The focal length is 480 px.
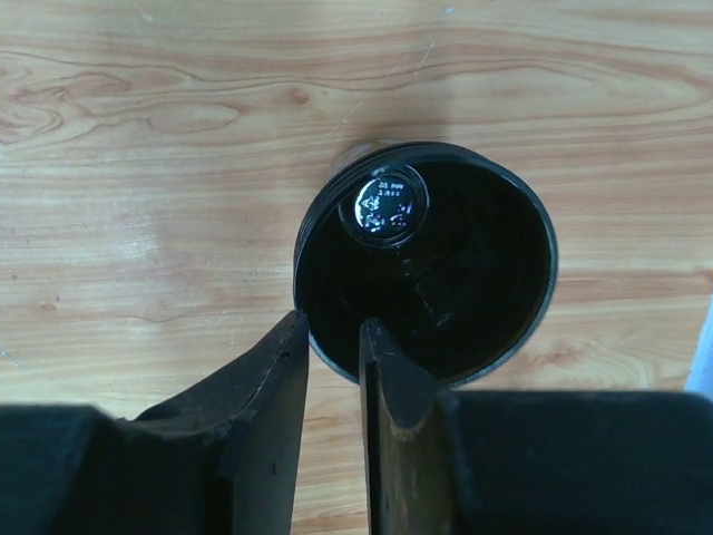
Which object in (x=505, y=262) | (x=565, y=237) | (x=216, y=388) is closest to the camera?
(x=216, y=388)

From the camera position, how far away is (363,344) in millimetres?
119

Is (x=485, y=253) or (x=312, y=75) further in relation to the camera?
(x=312, y=75)

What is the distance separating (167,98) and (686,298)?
0.33 meters

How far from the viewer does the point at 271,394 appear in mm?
88

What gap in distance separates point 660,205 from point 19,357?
387 millimetres

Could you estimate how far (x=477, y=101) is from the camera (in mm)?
246

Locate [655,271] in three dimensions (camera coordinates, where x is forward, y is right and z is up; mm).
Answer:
(300, 188, -2)

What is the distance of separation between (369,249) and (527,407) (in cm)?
19.3

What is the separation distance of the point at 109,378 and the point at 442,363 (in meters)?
0.21

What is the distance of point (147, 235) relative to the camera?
256 millimetres

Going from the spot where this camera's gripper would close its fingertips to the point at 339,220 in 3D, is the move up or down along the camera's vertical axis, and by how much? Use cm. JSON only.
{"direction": "up", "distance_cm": 3.9}

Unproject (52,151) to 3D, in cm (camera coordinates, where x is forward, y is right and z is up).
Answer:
(23.3, -15.0, 5.8)

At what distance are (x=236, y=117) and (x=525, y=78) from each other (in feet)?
0.48

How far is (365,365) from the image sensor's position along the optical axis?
0.10 metres

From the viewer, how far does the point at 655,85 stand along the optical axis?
0.828 ft

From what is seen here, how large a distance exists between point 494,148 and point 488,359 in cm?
12.8

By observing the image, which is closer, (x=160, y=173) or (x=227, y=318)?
(x=160, y=173)

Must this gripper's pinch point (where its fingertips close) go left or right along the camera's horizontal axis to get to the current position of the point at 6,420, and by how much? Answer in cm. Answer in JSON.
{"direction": "left", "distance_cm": 1.8}

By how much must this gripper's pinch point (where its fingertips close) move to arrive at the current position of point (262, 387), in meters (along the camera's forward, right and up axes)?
(-0.062, -0.010, -0.005)

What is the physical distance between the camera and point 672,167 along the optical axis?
0.894 ft

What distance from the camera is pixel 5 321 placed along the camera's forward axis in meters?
0.27

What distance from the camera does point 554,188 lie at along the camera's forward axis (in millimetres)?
270

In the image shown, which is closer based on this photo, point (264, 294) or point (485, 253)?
point (485, 253)

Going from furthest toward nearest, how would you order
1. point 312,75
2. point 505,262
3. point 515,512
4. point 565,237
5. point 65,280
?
point 565,237 → point 65,280 → point 312,75 → point 505,262 → point 515,512

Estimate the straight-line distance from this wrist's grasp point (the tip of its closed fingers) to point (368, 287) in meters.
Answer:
0.06

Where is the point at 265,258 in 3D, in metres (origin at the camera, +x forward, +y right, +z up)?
(0.268, -0.051, 0.005)
